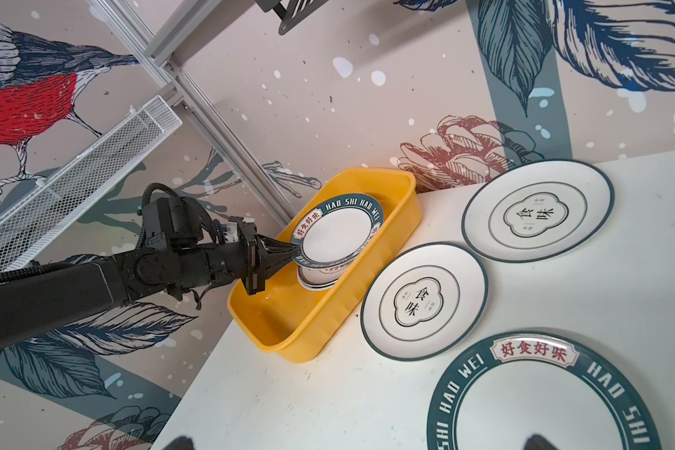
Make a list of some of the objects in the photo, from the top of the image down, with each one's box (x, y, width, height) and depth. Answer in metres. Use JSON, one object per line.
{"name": "white plate", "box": [462, 160, 152, 103], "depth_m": 0.438}
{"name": "yellow plastic bin", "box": [227, 168, 195, 195], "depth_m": 0.581}
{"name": "white plate", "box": [290, 193, 93, 76], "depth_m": 0.598}
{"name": "white plate", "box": [361, 243, 127, 117], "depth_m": 0.449}

